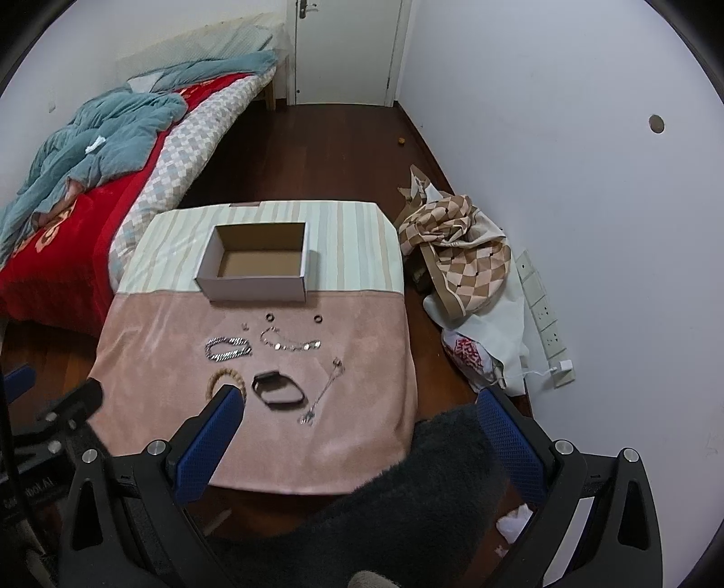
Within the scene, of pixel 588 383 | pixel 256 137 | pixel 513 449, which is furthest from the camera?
pixel 256 137

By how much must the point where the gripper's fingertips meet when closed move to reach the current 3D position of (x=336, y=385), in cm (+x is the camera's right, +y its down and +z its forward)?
(-3.5, 7.6, 26.2)

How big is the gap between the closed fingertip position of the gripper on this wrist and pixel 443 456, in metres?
0.230

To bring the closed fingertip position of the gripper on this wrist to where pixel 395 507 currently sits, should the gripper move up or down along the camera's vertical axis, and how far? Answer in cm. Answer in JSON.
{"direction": "down", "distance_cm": 18.0}

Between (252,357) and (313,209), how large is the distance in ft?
1.108

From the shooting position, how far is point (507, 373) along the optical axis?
0.674m

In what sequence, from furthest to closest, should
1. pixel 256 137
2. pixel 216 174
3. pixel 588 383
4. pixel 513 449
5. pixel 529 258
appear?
pixel 256 137 → pixel 216 174 → pixel 529 258 → pixel 588 383 → pixel 513 449

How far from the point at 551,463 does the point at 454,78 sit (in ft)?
5.142

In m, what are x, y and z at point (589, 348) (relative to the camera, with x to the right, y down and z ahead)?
(0.577, 0.104, 0.523)

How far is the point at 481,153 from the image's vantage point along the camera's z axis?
946 millimetres

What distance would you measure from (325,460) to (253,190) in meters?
1.297

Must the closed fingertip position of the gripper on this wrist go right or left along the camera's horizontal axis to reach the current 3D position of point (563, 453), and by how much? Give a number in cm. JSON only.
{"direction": "right", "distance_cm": 5.9}

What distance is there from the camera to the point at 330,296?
1.522 feet

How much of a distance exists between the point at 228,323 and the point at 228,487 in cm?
25.9

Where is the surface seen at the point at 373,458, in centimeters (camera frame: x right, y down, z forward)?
(1.7, 20.7, 34.2)

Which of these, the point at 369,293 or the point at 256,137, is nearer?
the point at 369,293

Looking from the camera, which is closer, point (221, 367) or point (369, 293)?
point (221, 367)

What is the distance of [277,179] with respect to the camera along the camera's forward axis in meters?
1.296

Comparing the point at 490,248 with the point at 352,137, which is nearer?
the point at 490,248

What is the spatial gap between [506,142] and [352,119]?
1427mm

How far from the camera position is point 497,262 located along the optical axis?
2.554 ft

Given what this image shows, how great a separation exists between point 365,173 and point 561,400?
136.9 cm

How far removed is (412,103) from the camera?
1628 millimetres

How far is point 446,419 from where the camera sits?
33.9 centimetres

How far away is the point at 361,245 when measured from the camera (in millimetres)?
524

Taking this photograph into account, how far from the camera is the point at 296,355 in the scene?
406mm

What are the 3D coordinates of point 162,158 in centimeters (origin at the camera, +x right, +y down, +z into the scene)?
(-61.8, -46.1, 61.2)
